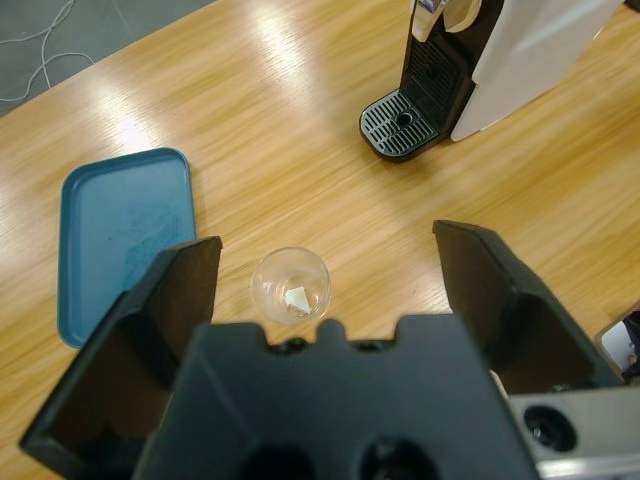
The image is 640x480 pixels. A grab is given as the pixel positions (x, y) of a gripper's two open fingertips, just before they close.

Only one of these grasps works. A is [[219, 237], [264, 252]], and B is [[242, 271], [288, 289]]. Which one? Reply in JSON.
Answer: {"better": "B", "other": "misses"}

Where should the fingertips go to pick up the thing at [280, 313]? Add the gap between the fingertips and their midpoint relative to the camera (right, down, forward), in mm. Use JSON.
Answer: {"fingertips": [[259, 318], [322, 251]], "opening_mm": 90, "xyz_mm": [-35, 25, 294]}

